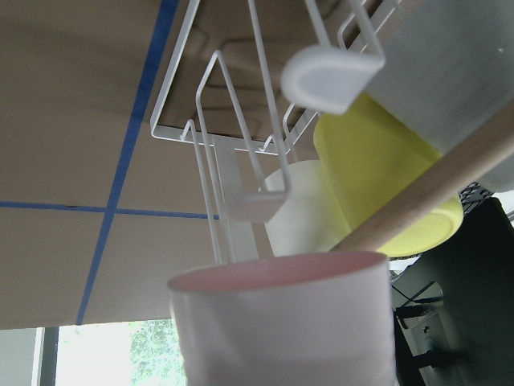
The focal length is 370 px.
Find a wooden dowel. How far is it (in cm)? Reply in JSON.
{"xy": [490, 145], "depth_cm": 11.7}
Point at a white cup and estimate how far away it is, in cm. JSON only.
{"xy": [303, 319], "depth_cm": 8.9}
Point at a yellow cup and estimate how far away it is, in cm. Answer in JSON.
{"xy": [372, 156], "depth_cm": 19.5}
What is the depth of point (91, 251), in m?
0.47
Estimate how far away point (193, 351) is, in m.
0.10
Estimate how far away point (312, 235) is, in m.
0.24
